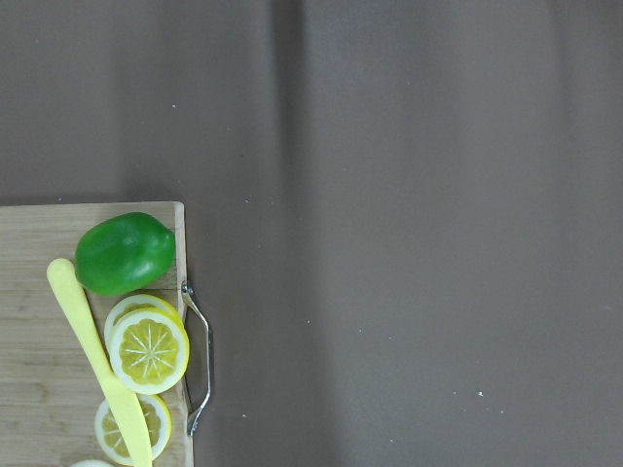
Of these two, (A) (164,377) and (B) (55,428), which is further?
(B) (55,428)

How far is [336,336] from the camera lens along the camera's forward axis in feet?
1.107

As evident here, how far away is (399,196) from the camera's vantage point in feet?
1.084

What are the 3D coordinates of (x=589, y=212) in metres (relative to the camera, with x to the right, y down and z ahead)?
(0.196, -0.014, 0.319)

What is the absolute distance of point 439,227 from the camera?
328 mm

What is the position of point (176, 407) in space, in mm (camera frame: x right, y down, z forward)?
(-102, 131, 337)

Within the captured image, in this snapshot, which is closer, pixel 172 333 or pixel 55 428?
pixel 172 333

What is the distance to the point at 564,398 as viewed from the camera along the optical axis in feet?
1.061

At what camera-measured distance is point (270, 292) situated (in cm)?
34.1

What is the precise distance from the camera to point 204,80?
34.2 cm

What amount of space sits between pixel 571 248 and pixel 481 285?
2.69 inches

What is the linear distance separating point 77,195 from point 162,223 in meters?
0.080

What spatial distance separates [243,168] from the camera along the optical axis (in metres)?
0.341

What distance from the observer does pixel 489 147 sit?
0.324m

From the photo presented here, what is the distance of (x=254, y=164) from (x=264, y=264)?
75mm

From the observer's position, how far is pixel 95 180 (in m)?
0.351

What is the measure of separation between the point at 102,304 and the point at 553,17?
38.7cm

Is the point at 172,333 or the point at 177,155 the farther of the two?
the point at 177,155

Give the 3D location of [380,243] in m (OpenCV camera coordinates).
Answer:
(0.050, 0.009, 0.333)

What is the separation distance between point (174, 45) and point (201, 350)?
0.770ft

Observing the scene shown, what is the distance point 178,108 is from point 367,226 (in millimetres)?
169
